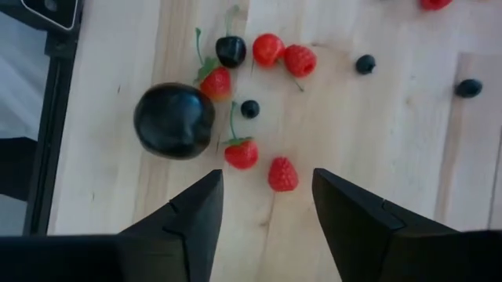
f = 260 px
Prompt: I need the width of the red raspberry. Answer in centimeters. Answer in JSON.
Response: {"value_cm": 2.2}

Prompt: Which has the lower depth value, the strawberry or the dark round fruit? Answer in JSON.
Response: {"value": "dark round fruit"}

